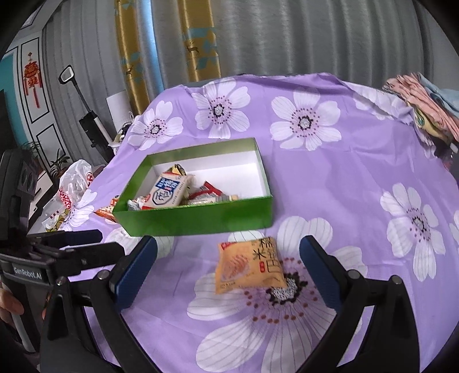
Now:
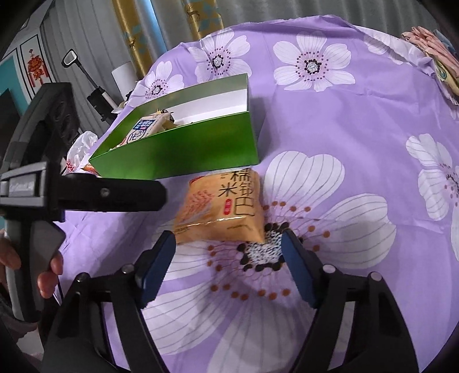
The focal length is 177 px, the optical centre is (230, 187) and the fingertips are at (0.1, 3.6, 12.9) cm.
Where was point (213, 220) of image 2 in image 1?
[254, 277]
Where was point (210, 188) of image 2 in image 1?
[245, 253]
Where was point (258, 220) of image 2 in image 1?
[281, 274]
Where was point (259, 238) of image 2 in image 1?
[283, 284]
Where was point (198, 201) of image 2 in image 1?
[238, 263]
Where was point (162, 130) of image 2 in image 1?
[188, 195]
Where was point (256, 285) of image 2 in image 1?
[282, 313]
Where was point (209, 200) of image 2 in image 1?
[247, 263]
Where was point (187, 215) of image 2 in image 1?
[232, 273]
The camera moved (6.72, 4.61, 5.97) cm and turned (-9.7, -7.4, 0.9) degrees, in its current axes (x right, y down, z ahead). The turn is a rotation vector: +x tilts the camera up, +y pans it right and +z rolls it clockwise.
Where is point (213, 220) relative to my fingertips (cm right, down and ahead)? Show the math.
Match in image 1: (254, 277)
Lens distortion: large, but it has little effect on this depth
Without the rotation = (254, 277) rotated by (9.7, 7.4, -0.9) degrees = (277, 243)
Disparity in x = 277 - 213 = 64 px
Pixels from centre = 277 - 230 = 47 px
Depth = (focal length · move right - pixels from centre · move ahead) / disparity = (177 · 6.72 - 47 · 5.97) / 64 = (1189.44 - 280.59) / 64 = 908.85 / 64 = 14.2 cm
Right of the camera = (x - centre x) · depth / focal length = (213 - 230) · 14.2 / 177 = -1.4 cm
Down from the camera = (y - centre y) · depth / focal length = (220 - 187) · 14.2 / 177 = 2.6 cm
From the fingertips = (right, down, depth) - fingertips = (-1.4, 2.6, 14.2) - (0.1, 3.6, 12.9) = (-1.5, -1.0, 1.3) cm
Would closing now pinch that exact spot? maybe
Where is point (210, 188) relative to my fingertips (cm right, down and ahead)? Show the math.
Match in image 1: (245, 253)
Lens distortion: small
Without the rotation = (245, 253) rotated by (9.7, 7.4, -0.9) degrees = (268, 221)
Disparity in x = 268 - 210 = 58 px
Pixels from centre = 268 - 230 = 38 px
Depth = (focal length · move right - pixels from centre · move ahead) / disparity = (177 · 6.72 - 38 · 5.97) / 58 = (1189.44 - 226.86) / 58 = 962.58 / 58 = 16.6 cm
Right of the camera = (x - centre x) · depth / focal length = (210 - 230) · 16.6 / 177 = -1.9 cm
Down from the camera = (y - centre y) · depth / focal length = (188 - 187) · 16.6 / 177 = 0.1 cm
From the fingertips = (right, down, depth) - fingertips = (-1.9, 0.1, 16.6) - (0.1, 3.6, 12.9) = (-2.0, -3.5, 3.7) cm
Would closing now pinch that exact spot? no
